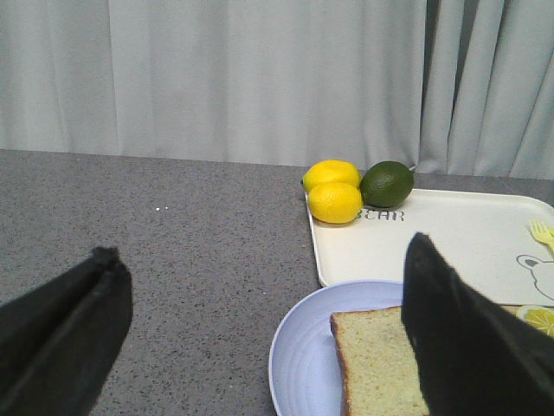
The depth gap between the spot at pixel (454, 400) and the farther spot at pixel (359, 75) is 613 mm.
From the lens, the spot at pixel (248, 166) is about 742 mm away.
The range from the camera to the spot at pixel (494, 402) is 73 mm.
